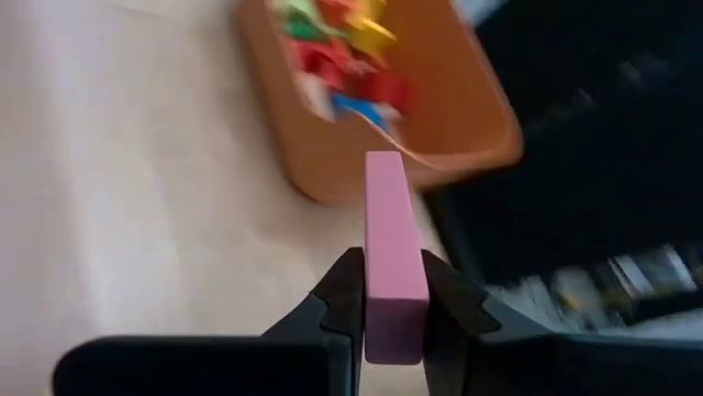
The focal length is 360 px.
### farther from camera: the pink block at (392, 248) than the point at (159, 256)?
no

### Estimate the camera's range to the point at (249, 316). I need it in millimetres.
239 millimetres

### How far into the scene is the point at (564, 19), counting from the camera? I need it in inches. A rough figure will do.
42 inches

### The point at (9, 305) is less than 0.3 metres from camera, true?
yes

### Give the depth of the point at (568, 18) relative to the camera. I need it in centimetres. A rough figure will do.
104 centimetres

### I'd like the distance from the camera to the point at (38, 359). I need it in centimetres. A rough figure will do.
17 centimetres

